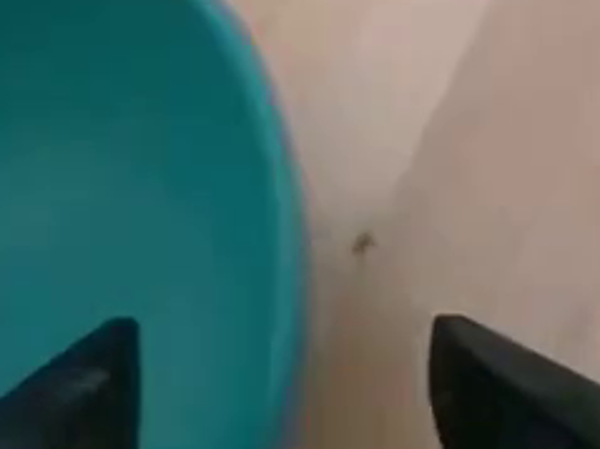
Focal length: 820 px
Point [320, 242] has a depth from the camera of 17.9 cm.
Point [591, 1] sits 17.9 cm from the camera.
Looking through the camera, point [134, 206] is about 17.6 cm away.
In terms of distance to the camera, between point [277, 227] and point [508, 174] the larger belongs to point [508, 174].
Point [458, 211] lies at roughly 17.3 cm from the camera.
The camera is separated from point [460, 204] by 17.4 cm.
